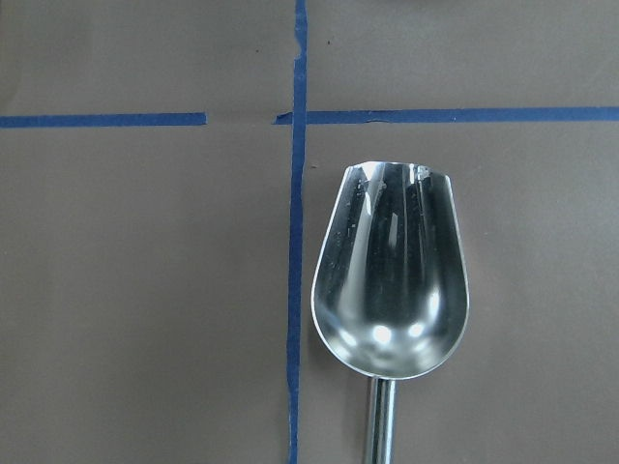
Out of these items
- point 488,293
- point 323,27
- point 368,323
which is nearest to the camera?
point 368,323

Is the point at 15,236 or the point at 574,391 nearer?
the point at 574,391

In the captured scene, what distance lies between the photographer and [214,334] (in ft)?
1.101

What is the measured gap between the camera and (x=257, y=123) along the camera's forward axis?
34.0cm

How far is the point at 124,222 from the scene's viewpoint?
1.137ft

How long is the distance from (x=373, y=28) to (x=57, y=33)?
252 mm

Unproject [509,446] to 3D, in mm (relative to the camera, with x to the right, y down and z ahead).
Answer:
(138, 151, 311)

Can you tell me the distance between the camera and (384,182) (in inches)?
12.21

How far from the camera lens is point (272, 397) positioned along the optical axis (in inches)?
12.95

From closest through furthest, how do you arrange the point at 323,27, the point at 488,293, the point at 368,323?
the point at 368,323 → the point at 488,293 → the point at 323,27

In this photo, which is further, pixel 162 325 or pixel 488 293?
pixel 162 325

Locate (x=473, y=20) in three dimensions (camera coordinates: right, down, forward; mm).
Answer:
(119, -154, 327)

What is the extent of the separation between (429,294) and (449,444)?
0.368ft

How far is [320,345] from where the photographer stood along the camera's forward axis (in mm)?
328

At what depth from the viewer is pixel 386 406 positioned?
1.041ft

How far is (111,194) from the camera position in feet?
1.143

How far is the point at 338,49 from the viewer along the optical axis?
1.101 ft

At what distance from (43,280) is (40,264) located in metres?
0.013

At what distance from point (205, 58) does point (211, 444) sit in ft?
0.959

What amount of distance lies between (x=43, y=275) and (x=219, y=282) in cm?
14.2

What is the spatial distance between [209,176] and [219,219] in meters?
0.034

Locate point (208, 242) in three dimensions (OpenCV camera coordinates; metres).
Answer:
(-0.078, 0.009, 0.340)

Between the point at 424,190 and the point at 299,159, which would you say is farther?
the point at 299,159
